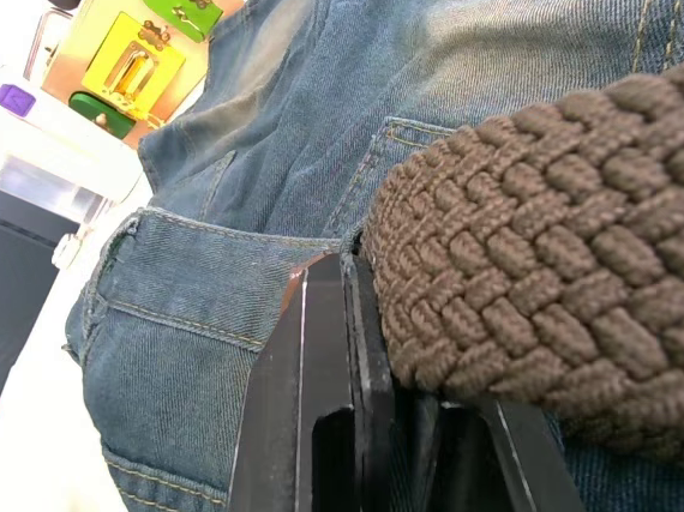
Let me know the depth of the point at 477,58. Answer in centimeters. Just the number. 15.4
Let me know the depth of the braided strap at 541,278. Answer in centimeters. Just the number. 5.6
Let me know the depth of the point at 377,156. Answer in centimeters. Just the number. 16.7
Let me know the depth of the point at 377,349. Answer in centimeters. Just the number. 6.4
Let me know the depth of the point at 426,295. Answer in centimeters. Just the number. 6.3
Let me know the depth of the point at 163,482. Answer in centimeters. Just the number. 12.1
